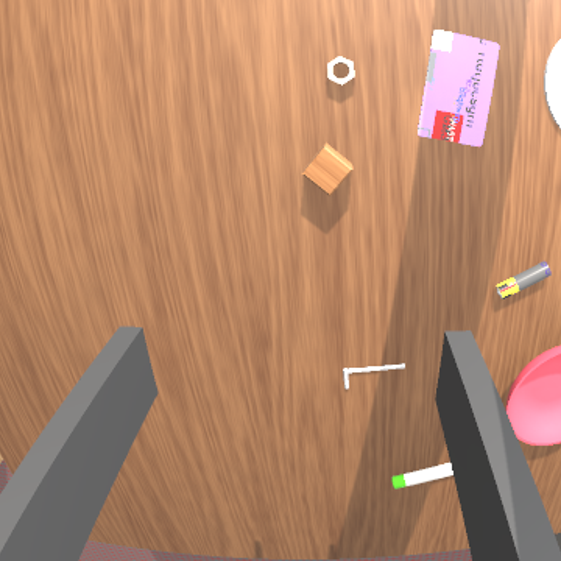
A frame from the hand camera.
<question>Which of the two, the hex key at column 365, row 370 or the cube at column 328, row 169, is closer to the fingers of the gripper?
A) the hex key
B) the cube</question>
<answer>B) the cube</answer>
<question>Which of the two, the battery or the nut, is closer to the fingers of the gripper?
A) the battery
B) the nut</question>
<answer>B) the nut</answer>
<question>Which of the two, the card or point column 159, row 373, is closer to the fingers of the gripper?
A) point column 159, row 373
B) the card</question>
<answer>B) the card</answer>
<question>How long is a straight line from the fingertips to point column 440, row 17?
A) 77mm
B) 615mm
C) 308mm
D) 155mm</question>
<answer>C) 308mm</answer>
